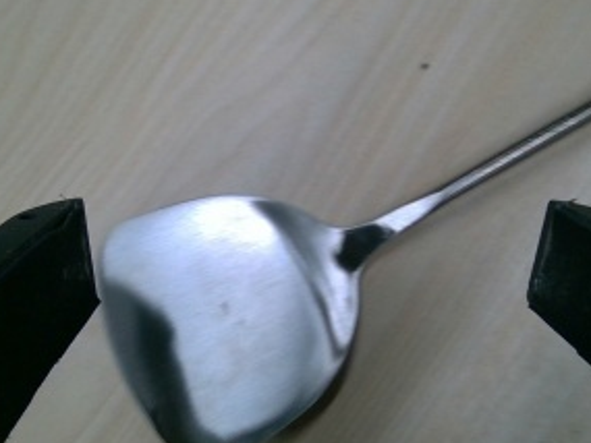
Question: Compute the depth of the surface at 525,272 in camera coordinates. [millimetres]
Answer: 158 millimetres

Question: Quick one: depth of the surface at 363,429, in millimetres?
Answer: 155 millimetres

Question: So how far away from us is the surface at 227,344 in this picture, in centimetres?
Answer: 15.6 centimetres

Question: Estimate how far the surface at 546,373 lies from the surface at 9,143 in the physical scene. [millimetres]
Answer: 230 millimetres

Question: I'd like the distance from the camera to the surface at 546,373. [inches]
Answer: 6.0 inches

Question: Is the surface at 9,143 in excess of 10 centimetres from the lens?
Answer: yes

